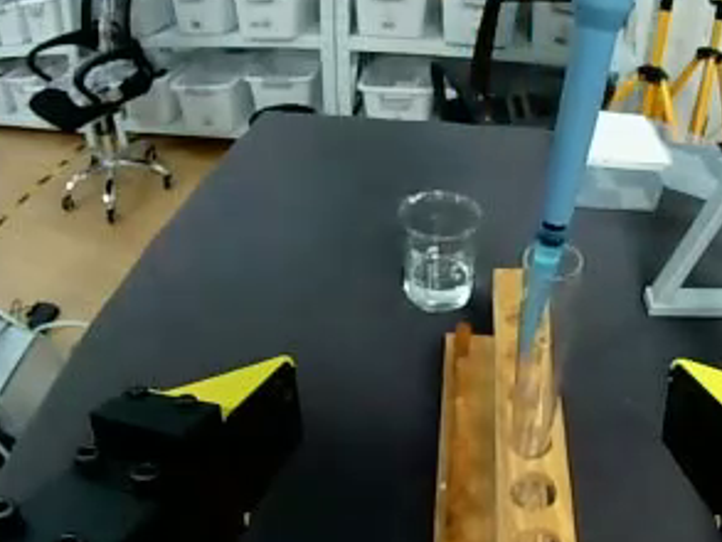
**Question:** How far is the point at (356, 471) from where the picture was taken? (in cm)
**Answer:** 32.9cm.

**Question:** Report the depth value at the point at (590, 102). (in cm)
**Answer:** Somewhere near 11.4cm.

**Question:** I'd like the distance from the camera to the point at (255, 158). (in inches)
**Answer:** About 26.0in from the camera.

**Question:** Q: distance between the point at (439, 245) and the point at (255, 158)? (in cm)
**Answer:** ~35.9cm

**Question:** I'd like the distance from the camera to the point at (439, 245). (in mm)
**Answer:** Maybe 387mm.

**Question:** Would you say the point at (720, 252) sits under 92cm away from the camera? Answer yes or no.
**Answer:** yes

